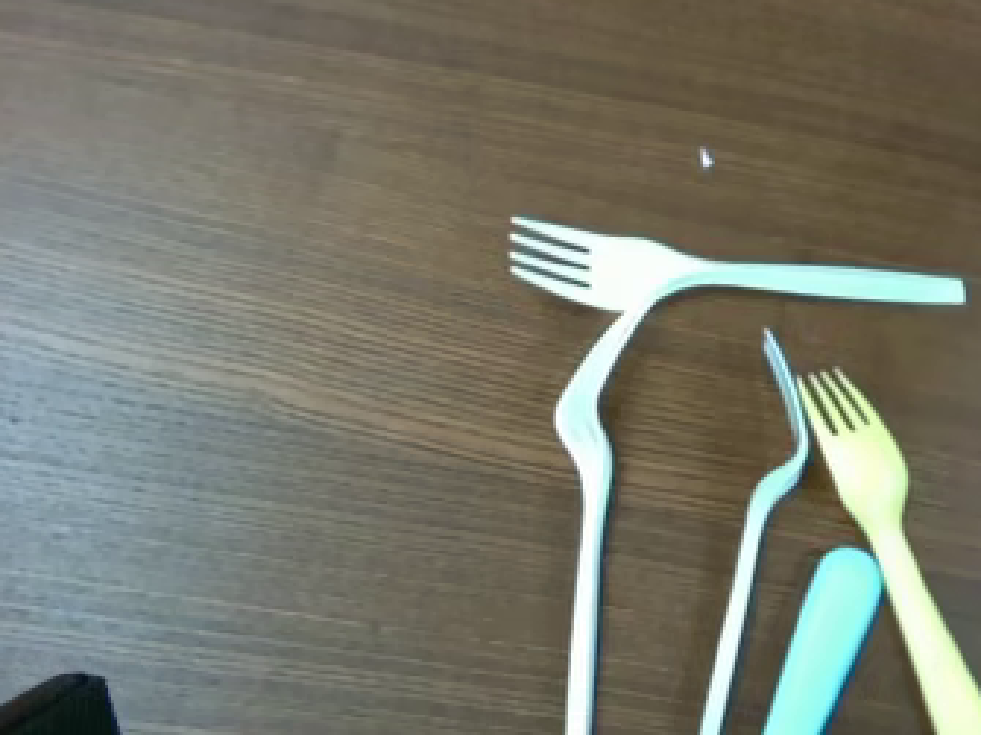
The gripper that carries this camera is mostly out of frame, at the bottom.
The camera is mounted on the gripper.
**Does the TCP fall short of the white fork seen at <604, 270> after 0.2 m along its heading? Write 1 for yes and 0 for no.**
1

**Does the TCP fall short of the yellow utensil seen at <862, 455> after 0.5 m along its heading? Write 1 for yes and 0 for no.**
0

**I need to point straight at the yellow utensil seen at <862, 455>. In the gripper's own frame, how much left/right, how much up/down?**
Move 3.7 in to the right and 3.4 in down.

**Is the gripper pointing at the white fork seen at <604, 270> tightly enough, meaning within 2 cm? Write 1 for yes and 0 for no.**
0

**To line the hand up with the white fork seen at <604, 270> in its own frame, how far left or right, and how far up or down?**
To line the gripper up with the white fork seen at <604, 270> in its own frame, it should move 0.4 in to the right and 1.4 in down.

